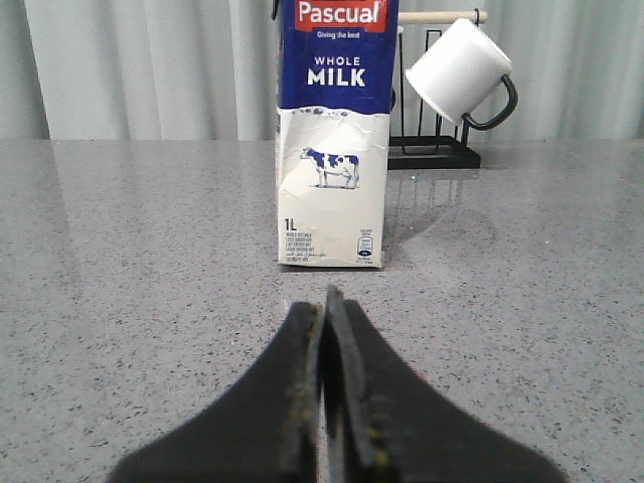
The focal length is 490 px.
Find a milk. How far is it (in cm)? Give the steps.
Position in the image: (336, 44)
Opposite edges: (277, 130), (388, 134)
Size in the image = sqrt((388 - 277)^2 + (134 - 130)^2) = 111 px
Actual size: about 7.2 cm
Depth = focal length * actual size / size in the image = 490 * 7.2 / 111 = 31.8 cm
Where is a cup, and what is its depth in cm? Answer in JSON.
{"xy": [464, 64], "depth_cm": 53.2}
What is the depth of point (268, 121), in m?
0.771
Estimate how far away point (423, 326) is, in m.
0.288
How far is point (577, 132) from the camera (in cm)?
78.8
